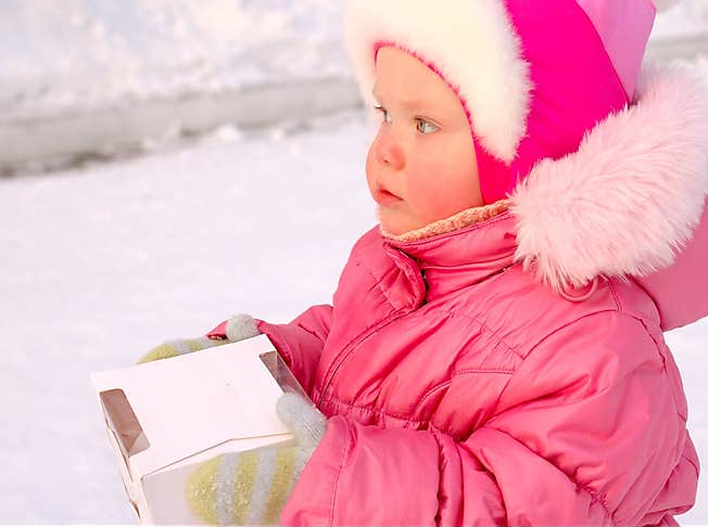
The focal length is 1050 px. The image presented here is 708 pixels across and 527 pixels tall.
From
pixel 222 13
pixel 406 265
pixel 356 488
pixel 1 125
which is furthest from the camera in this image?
pixel 222 13

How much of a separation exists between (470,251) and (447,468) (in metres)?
0.24

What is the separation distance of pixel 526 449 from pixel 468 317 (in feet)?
0.55

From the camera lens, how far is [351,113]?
483 cm

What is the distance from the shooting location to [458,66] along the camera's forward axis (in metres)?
1.07

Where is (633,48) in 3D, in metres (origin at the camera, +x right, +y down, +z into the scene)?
(0.30, -0.23, 1.12)

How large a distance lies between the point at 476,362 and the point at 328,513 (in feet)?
0.71

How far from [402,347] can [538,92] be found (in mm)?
308

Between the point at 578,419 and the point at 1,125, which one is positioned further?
the point at 1,125

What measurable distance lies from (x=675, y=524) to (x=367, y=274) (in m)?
0.49

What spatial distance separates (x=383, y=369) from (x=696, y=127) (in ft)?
1.39

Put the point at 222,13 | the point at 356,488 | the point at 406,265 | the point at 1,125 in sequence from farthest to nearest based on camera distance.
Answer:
the point at 222,13
the point at 1,125
the point at 406,265
the point at 356,488

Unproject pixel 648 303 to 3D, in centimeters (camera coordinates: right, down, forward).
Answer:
(33, 4, 115)

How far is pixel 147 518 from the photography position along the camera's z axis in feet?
3.25

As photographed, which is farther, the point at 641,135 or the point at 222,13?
the point at 222,13

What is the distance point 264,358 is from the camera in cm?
122

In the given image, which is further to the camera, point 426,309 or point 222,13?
point 222,13

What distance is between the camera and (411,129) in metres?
1.11

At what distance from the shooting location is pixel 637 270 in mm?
1063

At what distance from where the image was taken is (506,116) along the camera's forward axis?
3.46ft

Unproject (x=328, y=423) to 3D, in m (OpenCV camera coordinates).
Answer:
(-0.02, 0.16, 1.03)

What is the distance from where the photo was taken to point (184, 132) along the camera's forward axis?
442 centimetres

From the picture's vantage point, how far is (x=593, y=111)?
109 cm
